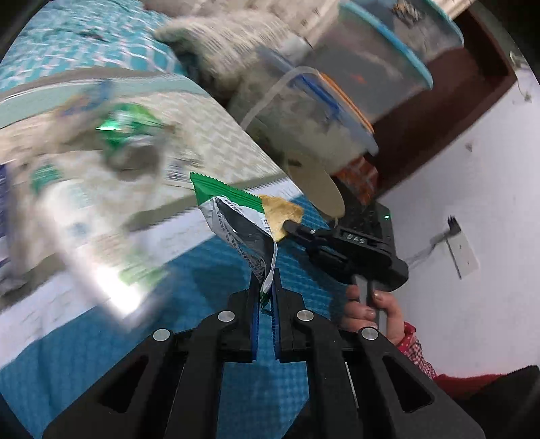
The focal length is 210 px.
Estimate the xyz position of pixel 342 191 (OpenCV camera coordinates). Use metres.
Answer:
(0.432, -0.204, 1.104)

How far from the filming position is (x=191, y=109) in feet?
1.176

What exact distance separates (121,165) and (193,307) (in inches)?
6.81

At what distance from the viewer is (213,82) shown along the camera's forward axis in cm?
51.3

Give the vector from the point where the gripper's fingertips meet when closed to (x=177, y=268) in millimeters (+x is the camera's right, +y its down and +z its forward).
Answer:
(-89, 6, 64)

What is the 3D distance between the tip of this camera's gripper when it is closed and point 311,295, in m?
0.183

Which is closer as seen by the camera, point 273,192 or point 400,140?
point 273,192

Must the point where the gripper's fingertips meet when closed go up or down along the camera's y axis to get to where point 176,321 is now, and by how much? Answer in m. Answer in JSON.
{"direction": "down", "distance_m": 0.051}

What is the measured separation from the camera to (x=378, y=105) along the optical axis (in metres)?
0.479

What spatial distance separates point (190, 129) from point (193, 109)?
0.078 m

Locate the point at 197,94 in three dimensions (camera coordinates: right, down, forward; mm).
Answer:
(-163, -319, 402)

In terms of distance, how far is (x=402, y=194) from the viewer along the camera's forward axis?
42.59 inches

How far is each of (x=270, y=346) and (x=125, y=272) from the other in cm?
17.1

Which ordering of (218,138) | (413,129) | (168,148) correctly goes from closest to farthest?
(168,148) → (218,138) → (413,129)

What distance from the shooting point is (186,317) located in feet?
0.569

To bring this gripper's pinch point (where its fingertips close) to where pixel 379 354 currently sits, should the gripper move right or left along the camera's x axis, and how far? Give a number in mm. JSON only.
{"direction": "right", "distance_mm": 39}

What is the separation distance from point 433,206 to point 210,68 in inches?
45.13

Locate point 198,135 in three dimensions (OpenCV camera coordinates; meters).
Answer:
(-0.120, -0.165, 0.332)

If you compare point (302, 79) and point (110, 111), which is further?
point (302, 79)

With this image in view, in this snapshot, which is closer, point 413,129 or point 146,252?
point 146,252

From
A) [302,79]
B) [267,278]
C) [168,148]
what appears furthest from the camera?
[302,79]

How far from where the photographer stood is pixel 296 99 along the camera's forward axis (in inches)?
19.30

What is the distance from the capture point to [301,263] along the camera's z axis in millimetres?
310

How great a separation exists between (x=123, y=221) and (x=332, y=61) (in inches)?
25.28

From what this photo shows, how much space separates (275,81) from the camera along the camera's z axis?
47.4 cm

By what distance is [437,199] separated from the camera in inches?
31.76

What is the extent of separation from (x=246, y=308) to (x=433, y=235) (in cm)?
103.4
